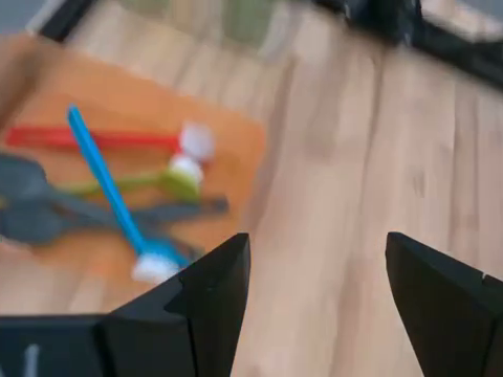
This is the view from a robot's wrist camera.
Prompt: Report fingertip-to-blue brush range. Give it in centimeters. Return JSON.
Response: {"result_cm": 23}

